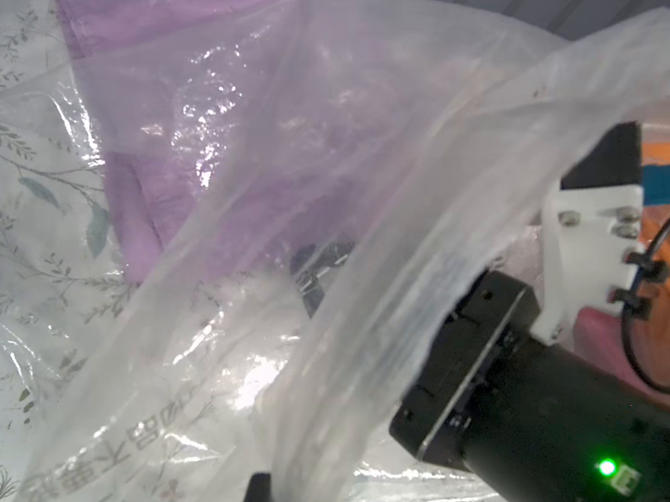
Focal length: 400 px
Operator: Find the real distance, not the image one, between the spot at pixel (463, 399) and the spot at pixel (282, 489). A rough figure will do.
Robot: 8 cm
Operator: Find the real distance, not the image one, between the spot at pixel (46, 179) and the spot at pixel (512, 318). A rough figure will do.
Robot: 30 cm
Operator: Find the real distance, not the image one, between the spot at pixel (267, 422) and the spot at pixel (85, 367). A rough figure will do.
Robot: 19 cm
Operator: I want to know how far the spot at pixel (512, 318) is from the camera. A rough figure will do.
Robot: 14 cm
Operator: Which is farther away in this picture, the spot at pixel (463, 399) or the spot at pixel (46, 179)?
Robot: The spot at pixel (46, 179)
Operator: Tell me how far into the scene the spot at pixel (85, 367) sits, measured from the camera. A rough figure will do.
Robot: 22 cm
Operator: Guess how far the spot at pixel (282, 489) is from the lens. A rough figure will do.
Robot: 8 cm
